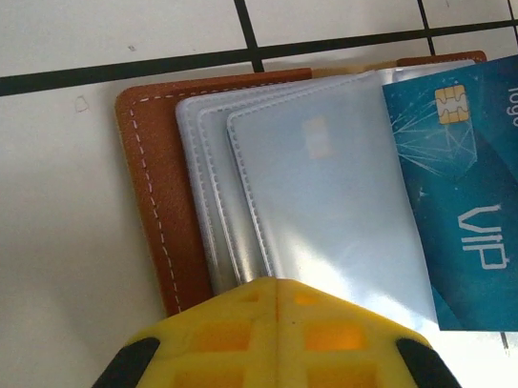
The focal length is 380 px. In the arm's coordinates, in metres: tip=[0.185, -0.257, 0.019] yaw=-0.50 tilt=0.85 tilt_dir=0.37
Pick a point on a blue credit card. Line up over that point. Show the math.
Blue credit card: at (483, 216)
Where the gripper would land: (244, 291)
Gap right in the image ≈ 0.063 m
Gap up in the image ≈ 0.020 m
Image right, in the arm's axes = (cos(yaw), sin(yaw)) = (cos(-0.50), sin(-0.50)) = (0.878, -0.479)
Image up, in the arm's axes = (-sin(yaw), cos(yaw)) = (0.479, 0.878)
Move = gap right × image right + gap up × image up = 0.063 × (0.878, -0.479) + 0.020 × (0.479, 0.878) = (0.065, -0.013) m
Target = tip + move = (0.185, -0.257) + (0.065, -0.013) = (0.250, -0.270) m
Length of the move = √(0.065² + (-0.013)²) = 0.066 m
Lined up already (within 0.02 m)? 0.066 ≥ 0.02, so no
